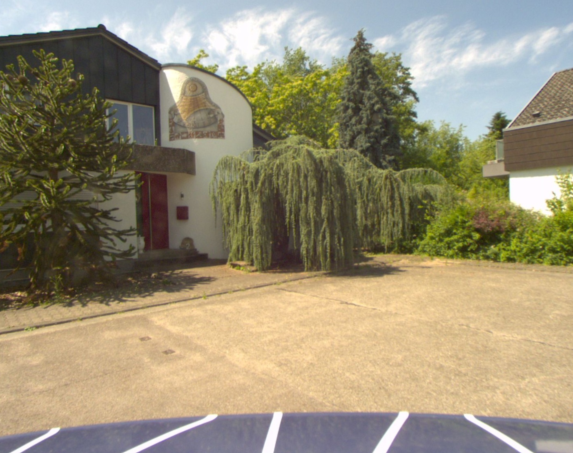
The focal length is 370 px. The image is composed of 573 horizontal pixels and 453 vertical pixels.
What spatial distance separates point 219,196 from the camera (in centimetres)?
1212

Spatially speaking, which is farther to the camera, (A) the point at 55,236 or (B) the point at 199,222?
(B) the point at 199,222

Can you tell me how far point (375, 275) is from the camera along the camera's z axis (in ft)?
28.7

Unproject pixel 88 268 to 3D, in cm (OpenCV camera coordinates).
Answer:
(-455, 95, 839)

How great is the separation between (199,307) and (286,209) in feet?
10.5

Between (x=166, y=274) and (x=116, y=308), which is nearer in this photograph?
(x=116, y=308)

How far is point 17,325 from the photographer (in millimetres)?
5922

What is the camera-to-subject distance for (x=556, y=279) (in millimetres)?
7494

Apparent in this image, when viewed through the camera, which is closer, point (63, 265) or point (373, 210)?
point (63, 265)

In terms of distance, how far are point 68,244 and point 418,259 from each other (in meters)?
9.24

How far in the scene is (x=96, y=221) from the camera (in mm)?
8500

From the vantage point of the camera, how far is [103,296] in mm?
7957

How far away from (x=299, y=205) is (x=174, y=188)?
5254 mm

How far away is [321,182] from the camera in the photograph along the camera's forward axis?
9.03 meters

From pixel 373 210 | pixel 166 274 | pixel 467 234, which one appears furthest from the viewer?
pixel 373 210

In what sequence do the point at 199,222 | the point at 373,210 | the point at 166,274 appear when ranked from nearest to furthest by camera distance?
the point at 166,274
the point at 199,222
the point at 373,210

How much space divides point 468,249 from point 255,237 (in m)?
6.26

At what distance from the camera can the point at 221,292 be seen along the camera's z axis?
785 cm

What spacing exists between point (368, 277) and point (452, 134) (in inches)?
2222

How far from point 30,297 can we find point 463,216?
11298 mm

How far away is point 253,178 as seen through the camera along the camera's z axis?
31.3 feet

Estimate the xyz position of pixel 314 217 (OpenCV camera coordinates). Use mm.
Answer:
(650, -214, 8885)

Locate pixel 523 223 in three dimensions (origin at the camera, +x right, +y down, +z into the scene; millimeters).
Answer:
(6601, -101, 10524)
